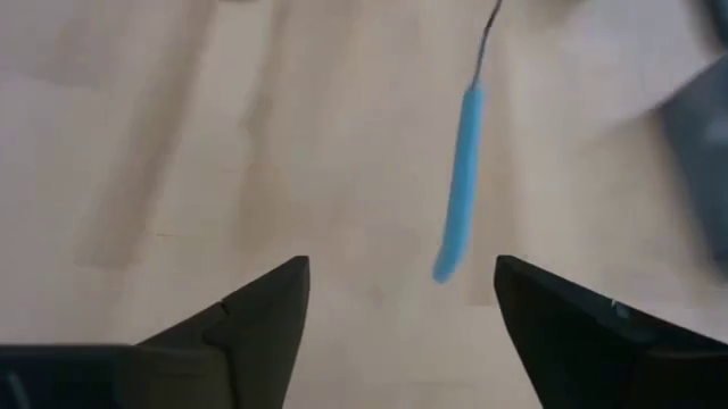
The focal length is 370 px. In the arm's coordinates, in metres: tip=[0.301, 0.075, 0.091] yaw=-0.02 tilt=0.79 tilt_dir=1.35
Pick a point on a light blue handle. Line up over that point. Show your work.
Light blue handle: at (458, 223)
Going straight down, the gripper lands at: (348, 312)
Error right in the image ≈ 0.072 m
Error up in the image ≈ 0.059 m
Image right, in the arm's axes = (cos(yaw), sin(yaw)) = (cos(-0.02), sin(-0.02)) = (1.000, -0.020)
Image up, in the arm's axes = (-sin(yaw), cos(yaw)) = (0.020, 1.000)
Move = error right × image right + error up × image up = 0.072 × (1.000, -0.020) + 0.059 × (0.020, 1.000) = (0.073, 0.058) m
Target = tip + move = (0.301, 0.075) + (0.073, 0.058) = (0.374, 0.133) m
Distance to move = √(0.073² + 0.058²) = 0.093 m
Already lined up (within 0.02 m)? 0.093 ≥ 0.02, so no
